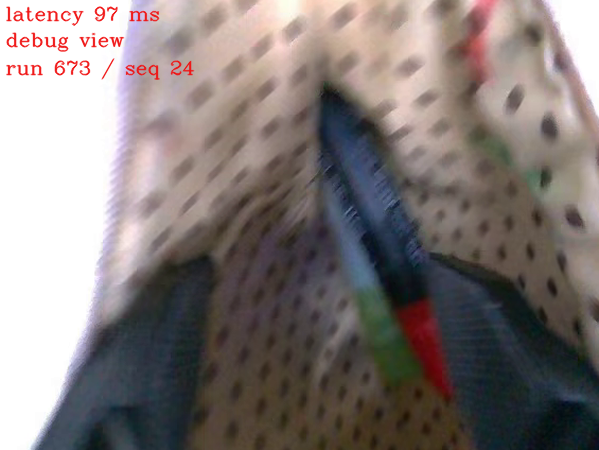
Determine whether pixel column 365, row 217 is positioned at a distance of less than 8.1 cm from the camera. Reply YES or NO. NO
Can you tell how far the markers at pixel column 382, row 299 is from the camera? 11.4 cm
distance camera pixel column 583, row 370 6.1 cm
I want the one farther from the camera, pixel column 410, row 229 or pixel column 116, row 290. pixel column 410, row 229
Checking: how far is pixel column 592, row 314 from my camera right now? 6.6 cm
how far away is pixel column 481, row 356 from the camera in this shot 7.3 cm
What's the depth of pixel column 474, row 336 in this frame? 7.5 cm
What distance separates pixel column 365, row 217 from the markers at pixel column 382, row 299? 2.4 cm
